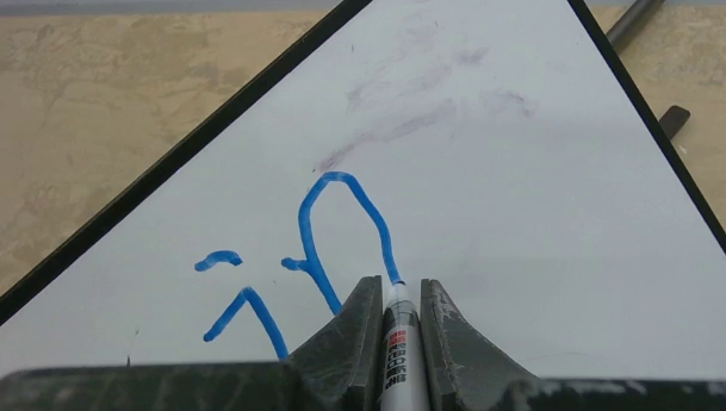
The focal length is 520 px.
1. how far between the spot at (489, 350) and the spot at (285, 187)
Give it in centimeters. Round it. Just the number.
9
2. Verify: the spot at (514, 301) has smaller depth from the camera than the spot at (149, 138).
Yes
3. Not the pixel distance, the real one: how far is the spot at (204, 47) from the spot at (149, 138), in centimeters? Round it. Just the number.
11
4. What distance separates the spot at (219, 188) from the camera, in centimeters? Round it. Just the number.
16
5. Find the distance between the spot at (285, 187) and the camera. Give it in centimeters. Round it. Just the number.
16
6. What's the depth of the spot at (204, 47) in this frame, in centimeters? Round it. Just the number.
54
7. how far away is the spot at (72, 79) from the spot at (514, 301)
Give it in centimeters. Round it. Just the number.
55
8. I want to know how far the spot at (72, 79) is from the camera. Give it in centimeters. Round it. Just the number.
57
